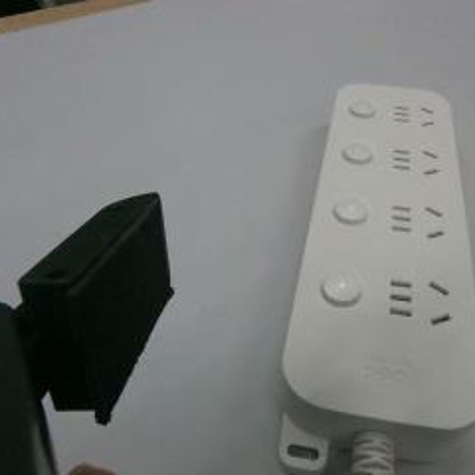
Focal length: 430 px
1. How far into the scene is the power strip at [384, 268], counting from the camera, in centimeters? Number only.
16.9
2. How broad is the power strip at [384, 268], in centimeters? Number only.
6.7
